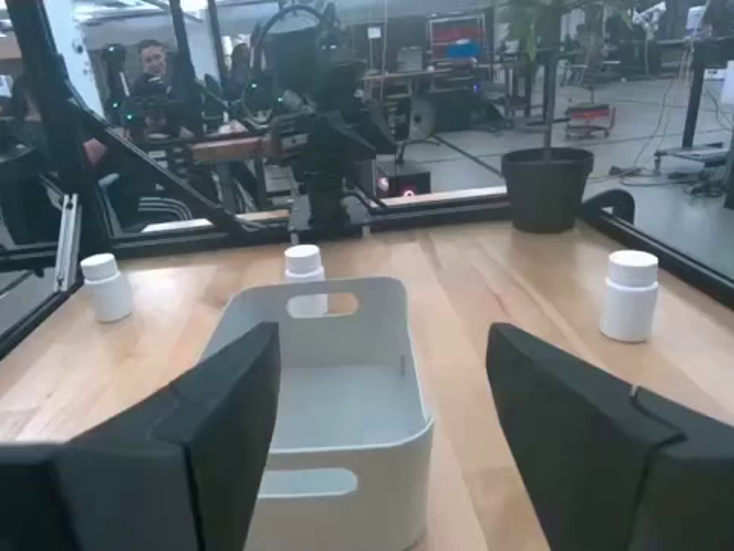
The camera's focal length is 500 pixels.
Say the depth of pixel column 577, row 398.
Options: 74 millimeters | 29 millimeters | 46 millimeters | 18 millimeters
74 millimeters
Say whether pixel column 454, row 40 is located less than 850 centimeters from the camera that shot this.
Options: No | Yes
Yes
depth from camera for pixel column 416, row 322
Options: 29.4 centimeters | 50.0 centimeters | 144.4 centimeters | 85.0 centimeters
50.0 centimeters
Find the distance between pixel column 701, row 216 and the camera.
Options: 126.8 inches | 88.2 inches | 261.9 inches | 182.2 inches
126.8 inches
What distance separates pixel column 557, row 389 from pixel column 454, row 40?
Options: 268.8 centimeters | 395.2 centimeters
395.2 centimeters
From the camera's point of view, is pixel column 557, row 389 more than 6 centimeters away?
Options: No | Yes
Yes
